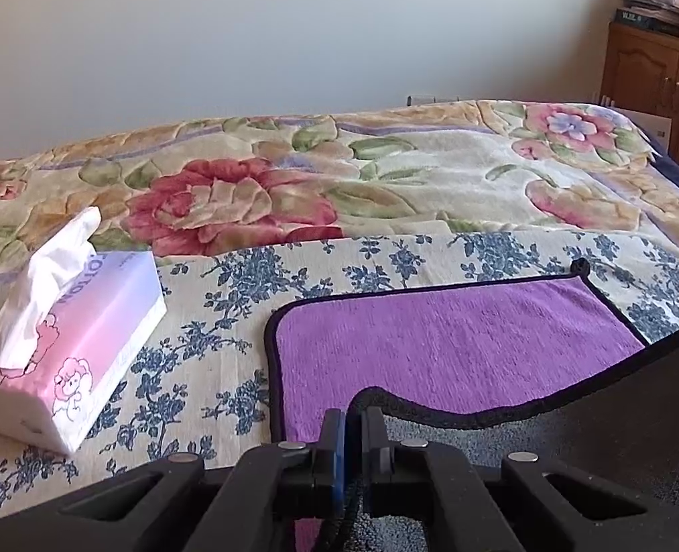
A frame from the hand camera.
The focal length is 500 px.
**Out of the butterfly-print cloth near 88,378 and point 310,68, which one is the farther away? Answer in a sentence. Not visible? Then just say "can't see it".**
can't see it

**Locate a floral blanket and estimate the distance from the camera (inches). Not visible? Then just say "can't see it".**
352,175, 27 inches

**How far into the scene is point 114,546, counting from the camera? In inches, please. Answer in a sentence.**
The camera sees point 114,546 at a depth of 2 inches.

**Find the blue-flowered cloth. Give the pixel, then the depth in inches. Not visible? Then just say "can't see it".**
218,311, 16 inches

